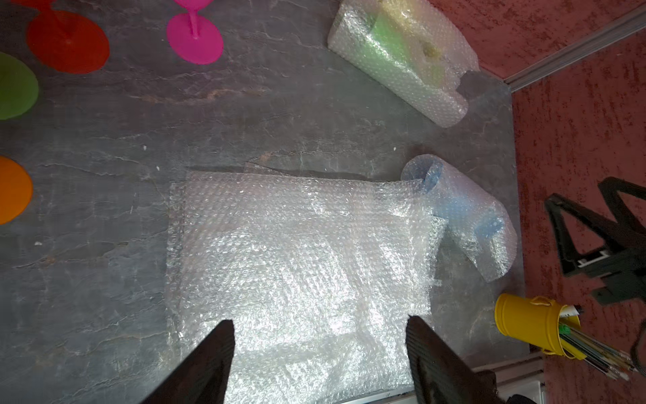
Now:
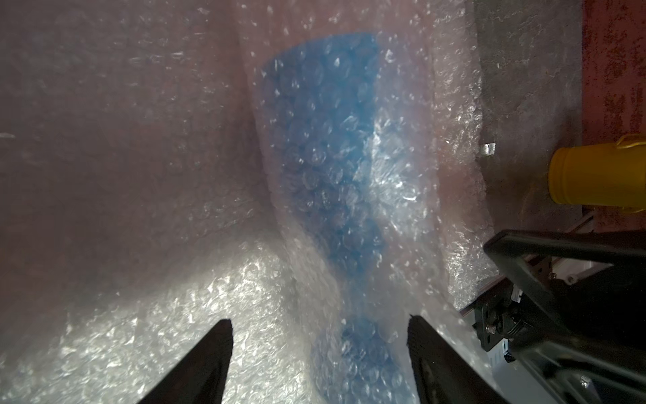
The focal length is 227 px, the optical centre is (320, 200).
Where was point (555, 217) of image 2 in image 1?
[502, 345]
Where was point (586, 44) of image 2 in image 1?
[526, 227]
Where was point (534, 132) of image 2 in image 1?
[481, 277]
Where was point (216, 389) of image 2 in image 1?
on the gripper
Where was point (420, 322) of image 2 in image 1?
on the gripper
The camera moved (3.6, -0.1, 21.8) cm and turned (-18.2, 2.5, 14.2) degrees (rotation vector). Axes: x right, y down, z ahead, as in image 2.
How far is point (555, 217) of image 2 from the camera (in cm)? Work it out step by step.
In image 1: (502, 345)
Lens distortion: small, but non-square pixels can throw off triangulation
Depth ≈ 40.3 cm
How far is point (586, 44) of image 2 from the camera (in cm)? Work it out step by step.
In image 1: (526, 227)
Lens distortion: small, but non-square pixels can throw off triangulation
Depth ≈ 43.0 cm
